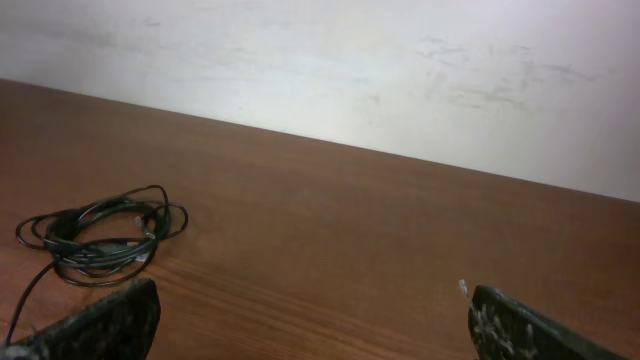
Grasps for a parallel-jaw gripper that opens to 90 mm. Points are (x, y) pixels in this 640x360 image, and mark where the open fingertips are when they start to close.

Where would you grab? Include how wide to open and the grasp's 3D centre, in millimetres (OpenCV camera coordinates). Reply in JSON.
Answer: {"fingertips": [[126, 234], [126, 272]], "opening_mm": 61, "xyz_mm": [-197, 76, 332]}

